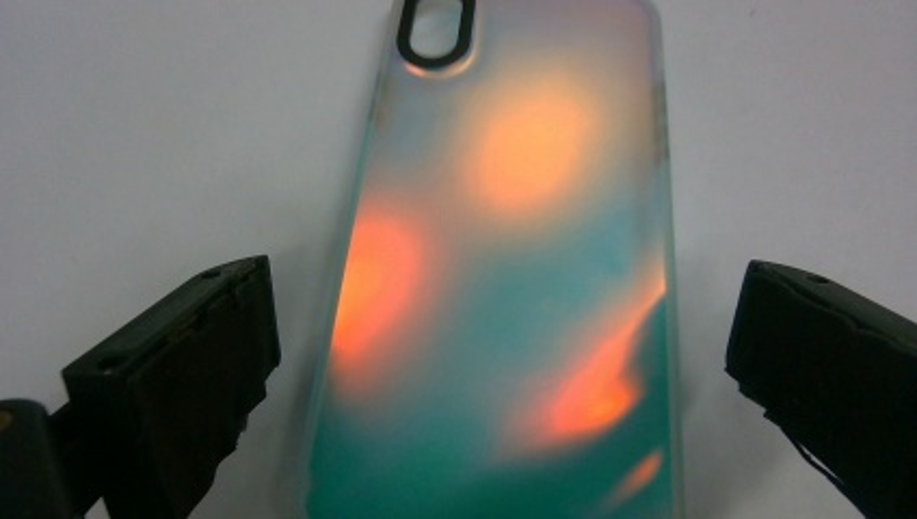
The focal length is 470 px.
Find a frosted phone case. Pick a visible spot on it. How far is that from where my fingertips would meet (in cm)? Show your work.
Where the fingertips would meet: at (498, 291), depth ≈ 11.4 cm
Frosted phone case: at (494, 416), depth ≈ 8.7 cm
Ahead = object depth − fingertip depth = 8.7 − 11.4 = -2.7 cm
Right of the fingertips ≈ -0.3 cm
Down from the fingertips ≈ 2.1 cm
Straight-line distance = √(ahead² + right² + down²) = √((-2.7)² + (-0.3)² + 2.1²) = 3.4 cm
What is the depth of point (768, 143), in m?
0.126
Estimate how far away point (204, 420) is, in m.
0.069
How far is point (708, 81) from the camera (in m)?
0.133
